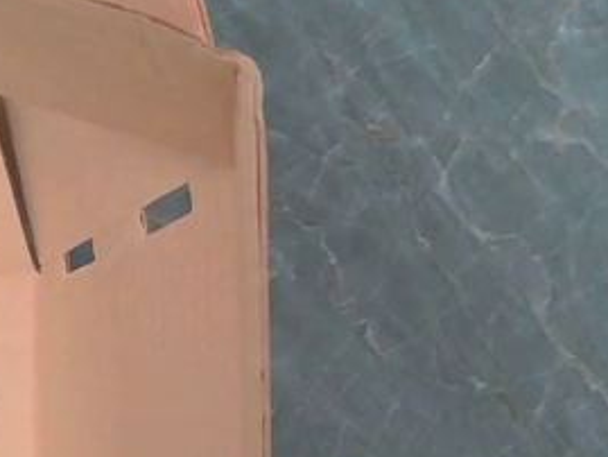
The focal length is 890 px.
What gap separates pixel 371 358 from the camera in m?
0.291

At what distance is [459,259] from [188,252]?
20.9cm

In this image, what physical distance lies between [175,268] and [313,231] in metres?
0.170

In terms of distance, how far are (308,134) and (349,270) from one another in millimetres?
49

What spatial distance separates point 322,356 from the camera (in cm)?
28.3

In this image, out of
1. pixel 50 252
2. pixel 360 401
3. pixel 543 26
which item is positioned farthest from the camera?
pixel 543 26

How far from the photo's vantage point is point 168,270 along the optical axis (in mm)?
131

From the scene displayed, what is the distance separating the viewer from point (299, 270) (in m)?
0.289

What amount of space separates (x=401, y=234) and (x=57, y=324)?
0.147 metres

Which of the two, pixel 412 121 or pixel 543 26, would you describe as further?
pixel 543 26

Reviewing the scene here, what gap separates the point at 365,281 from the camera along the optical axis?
299 mm

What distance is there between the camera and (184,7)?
112 millimetres

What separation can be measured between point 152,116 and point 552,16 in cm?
29.8

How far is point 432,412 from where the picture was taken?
294 millimetres

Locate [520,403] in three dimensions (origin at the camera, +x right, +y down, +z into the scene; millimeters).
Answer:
(77, 62, 311)

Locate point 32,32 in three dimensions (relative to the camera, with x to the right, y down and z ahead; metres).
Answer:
(-0.032, -0.023, 0.105)

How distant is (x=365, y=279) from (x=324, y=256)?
0.016 m

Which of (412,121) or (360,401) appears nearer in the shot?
(360,401)

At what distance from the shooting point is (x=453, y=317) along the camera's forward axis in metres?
0.310

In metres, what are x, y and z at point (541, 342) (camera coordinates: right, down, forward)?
(0.086, 0.042, 0.324)

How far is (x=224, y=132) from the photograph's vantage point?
0.110 metres

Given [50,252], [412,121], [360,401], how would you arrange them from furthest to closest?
[412,121] → [360,401] → [50,252]
